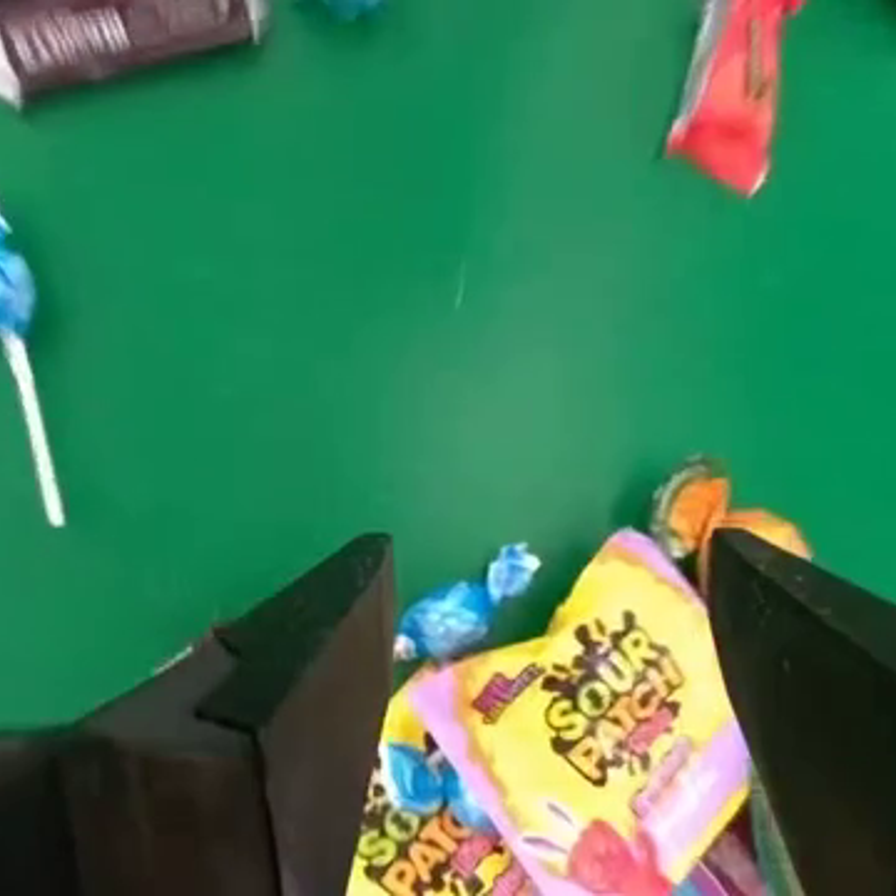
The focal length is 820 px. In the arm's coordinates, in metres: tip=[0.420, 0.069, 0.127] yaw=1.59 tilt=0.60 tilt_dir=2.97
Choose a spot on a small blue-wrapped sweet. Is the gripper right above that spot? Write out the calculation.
Small blue-wrapped sweet: pixel (449, 620)
Going straight down, the gripper lands at: (454, 610)
Offset right in the image ≈ -0.001 m
Offset up in the image ≈ -0.003 m
Image right, in the arm's axes = (cos(yaw), sin(yaw)) = (cos(1.59), sin(1.59)) = (-0.019, 1.000)
Image up, in the arm's axes = (-sin(yaw), cos(yaw)) = (-1.000, -0.019)
Move = offset right × image right + offset up × image up = -0.001 × (-0.019, 1.000) + (-0.003) × (-1.000, -0.019) = (0.003, -0.001) m
New position = tip + move = (0.420, 0.069) + (0.003, -0.001) = (0.423, 0.068) m
Length of the move = √(0.003² + (-0.001)²) = 0.003 m
Lined up (within 0.02 m)? 0.003 < 0.02, so yes
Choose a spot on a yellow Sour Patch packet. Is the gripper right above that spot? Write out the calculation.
Yellow Sour Patch packet: pixel (581, 723)
Going straight down, the gripper lands at: (454, 610)
Offset right in the image ≈ 0.030 m
Offset up in the image ≈ -0.028 m
Image right, in the arm's axes = (cos(yaw), sin(yaw)) = (cos(1.59), sin(1.59)) = (-0.019, 1.000)
Image up, in the arm's axes = (-sin(yaw), cos(yaw)) = (-1.000, -0.019)
Move = offset right × image right + offset up × image up = 0.030 × (-0.019, 1.000) + (-0.028) × (-1.000, -0.019) = (0.027, 0.031) m
New position = tip + move = (0.420, 0.069) + (0.027, 0.031) = (0.447, 0.100) m
Length of the move = √(0.027² + 0.031²) = 0.041 m
Lined up (within 0.02 m)? 0.041 ≥ 0.02, so no
